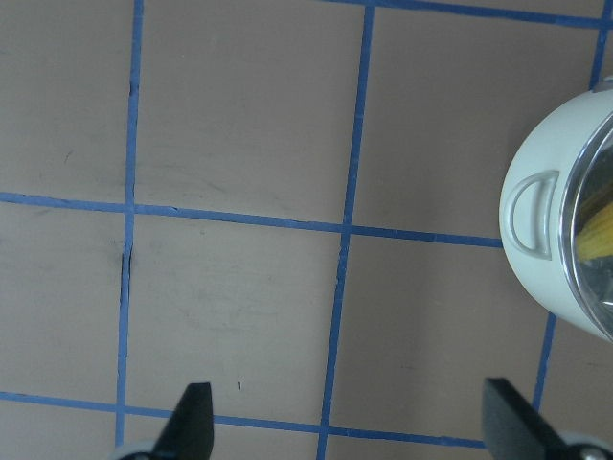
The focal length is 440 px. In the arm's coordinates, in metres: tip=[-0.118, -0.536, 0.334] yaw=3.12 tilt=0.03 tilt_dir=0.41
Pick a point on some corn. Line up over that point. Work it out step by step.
Corn: at (595, 239)
Going straight down, the gripper lands at: (327, 248)
Error right in the image ≈ 0.249 m
Error up in the image ≈ 0.018 m
Image right, in the arm's axes = (cos(yaw), sin(yaw)) = (cos(3.12), sin(3.12)) = (-1.000, 0.022)
Image up, in the arm's axes = (-sin(yaw), cos(yaw)) = (-0.022, -1.000)
Move = error right × image right + error up × image up = 0.249 × (-1.000, 0.022) + 0.018 × (-0.022, -1.000) = (-0.249, -0.013) m
New position = tip + move = (-0.118, -0.536) + (-0.249, -0.013) = (-0.367, -0.549) m
Length of the move = √((-0.249)² + (-0.013)²) = 0.249 m
Lined up before moving (within 0.02 m)? 0.249 ≥ 0.02, so no
